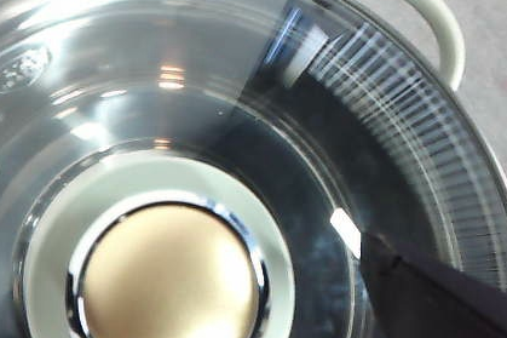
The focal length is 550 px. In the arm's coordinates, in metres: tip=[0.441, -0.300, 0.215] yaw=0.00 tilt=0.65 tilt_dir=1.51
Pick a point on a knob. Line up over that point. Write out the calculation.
Knob: at (167, 294)
Spot straight below the gripper: (179, 270)
Error right in the image ≈ -0.002 m
Error up in the image ≈ -0.006 m
Image right, in the arm's axes = (cos(yaw), sin(yaw)) = (cos(0.00), sin(0.00)) = (1.000, 0.000)
Image up, in the arm's axes = (-sin(yaw), cos(yaw)) = (0.000, 1.000)
Move = error right × image right + error up × image up = -0.002 × (1.000, 0.000) + (-0.006) × (0.000, 1.000) = (-0.002, -0.006) m
New position = tip + move = (0.441, -0.300) + (-0.002, -0.006) = (0.439, -0.306) m
Length of the move = √((-0.002)² + (-0.006)²) = 0.006 m
Lined up before the move (within 0.02 m)? 0.006 < 0.02, so yes
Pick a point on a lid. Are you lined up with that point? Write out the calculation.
Lid: at (144, 87)
Spot straight below the gripper: (179, 270)
Error right in the image ≈ -0.010 m
Error up in the image ≈ 0.074 m
Image right, in the arm's axes = (cos(yaw), sin(yaw)) = (cos(0.00), sin(0.00)) = (1.000, 0.000)
Image up, in the arm's axes = (-sin(yaw), cos(yaw)) = (0.000, 1.000)
Move = error right × image right + error up × image up = -0.010 × (1.000, 0.000) + 0.074 × (0.000, 1.000) = (-0.010, 0.074) m
New position = tip + move = (0.441, -0.300) + (-0.010, 0.074) = (0.431, -0.226) m
Length of the move = √((-0.010)² + 0.074²) = 0.075 m
Lined up (within 0.02 m)? 0.075 ≥ 0.02, so no
